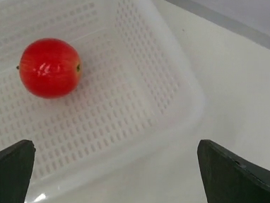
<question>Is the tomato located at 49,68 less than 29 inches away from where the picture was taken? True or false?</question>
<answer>True</answer>
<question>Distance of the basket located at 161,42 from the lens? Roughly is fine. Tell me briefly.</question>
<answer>Depth: 13 inches.</answer>
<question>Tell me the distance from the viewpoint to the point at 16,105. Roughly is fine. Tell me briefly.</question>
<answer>Roughly 16 inches.</answer>
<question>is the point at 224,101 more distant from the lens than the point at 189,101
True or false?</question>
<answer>True</answer>
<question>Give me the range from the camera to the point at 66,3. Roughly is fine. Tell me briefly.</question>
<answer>Close to 15 inches.</answer>
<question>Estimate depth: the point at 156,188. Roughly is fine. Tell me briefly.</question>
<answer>Roughly 14 inches from the viewpoint.</answer>
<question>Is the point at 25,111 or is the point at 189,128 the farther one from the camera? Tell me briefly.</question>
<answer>The point at 25,111, it's more distant.</answer>
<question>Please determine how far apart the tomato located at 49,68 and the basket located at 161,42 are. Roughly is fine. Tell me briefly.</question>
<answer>The distance is about 5 inches.</answer>
